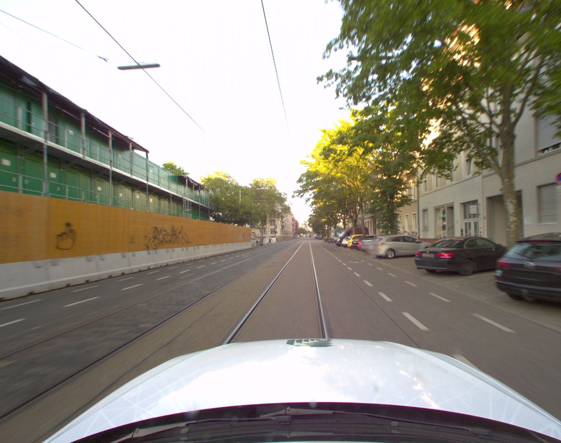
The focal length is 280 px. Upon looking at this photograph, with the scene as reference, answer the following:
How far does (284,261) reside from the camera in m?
17.0

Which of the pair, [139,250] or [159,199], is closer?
[139,250]

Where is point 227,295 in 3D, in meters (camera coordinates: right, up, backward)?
(-1.38, -1.98, -7.57)

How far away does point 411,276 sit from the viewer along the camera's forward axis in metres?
10.2

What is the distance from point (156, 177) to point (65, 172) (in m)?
11.7

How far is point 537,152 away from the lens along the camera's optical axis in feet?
39.2

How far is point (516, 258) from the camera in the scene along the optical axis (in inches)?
208

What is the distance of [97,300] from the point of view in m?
7.68

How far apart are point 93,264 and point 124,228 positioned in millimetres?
2402

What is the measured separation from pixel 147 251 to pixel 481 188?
768 inches

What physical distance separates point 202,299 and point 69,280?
610 centimetres

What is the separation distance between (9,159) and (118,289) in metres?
9.53

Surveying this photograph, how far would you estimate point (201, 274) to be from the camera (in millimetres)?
12057

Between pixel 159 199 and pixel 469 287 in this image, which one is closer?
pixel 469 287

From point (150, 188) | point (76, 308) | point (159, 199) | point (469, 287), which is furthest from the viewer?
point (159, 199)

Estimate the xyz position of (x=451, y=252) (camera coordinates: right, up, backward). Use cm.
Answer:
(593, -106, -899)

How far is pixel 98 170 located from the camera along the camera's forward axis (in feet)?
62.7

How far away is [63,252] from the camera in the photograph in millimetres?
10283

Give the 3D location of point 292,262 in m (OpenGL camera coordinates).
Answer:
(0.77, -2.39, -16.28)

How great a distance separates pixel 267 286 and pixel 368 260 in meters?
10.4

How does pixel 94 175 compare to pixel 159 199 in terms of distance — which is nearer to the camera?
pixel 94 175

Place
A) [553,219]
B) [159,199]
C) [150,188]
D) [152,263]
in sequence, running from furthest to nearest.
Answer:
[159,199]
[150,188]
[152,263]
[553,219]

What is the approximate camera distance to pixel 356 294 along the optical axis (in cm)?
703
